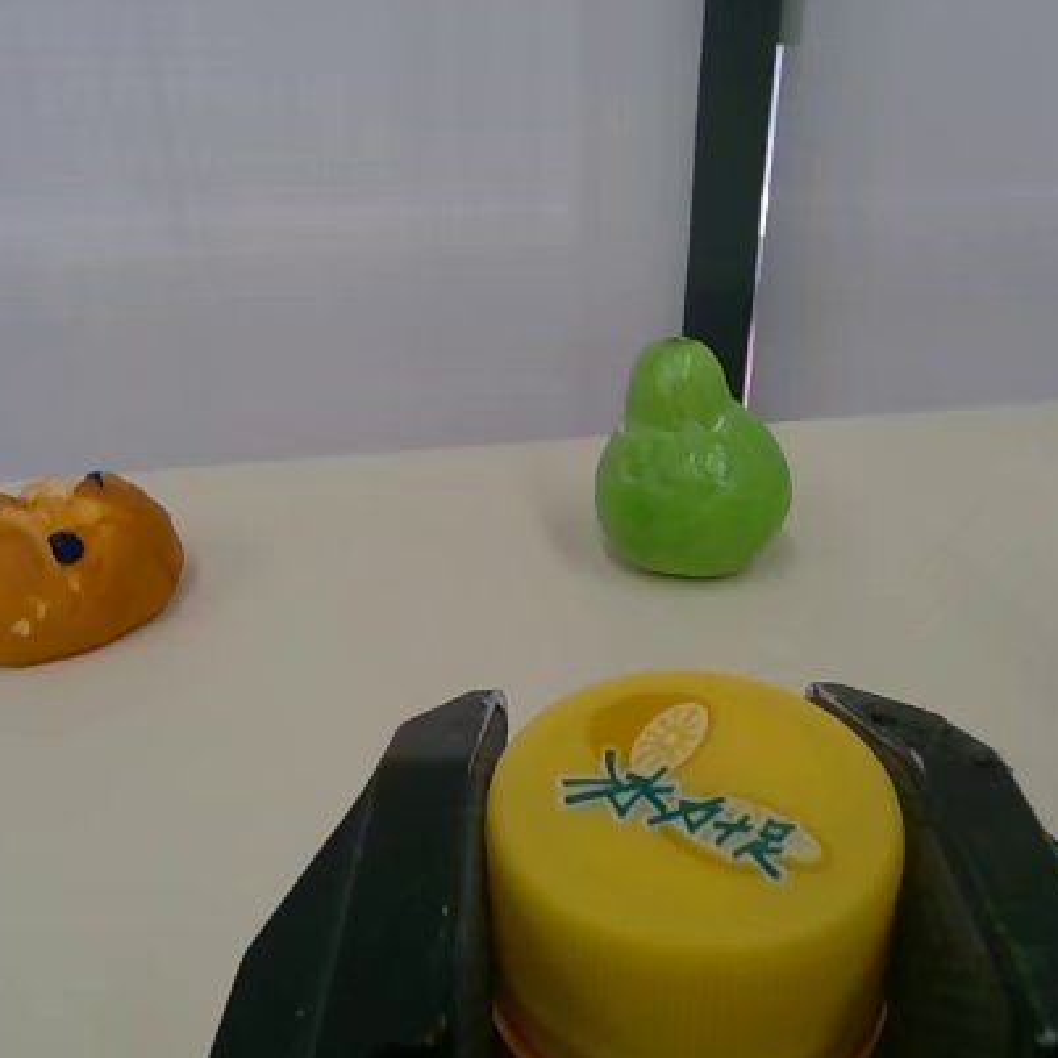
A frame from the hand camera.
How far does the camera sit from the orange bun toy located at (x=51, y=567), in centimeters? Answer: 34.0
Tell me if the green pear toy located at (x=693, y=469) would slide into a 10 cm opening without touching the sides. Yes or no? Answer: yes
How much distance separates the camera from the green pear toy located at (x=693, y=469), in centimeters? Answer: 37.2
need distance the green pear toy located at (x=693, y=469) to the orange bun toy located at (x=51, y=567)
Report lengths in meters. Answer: 0.220
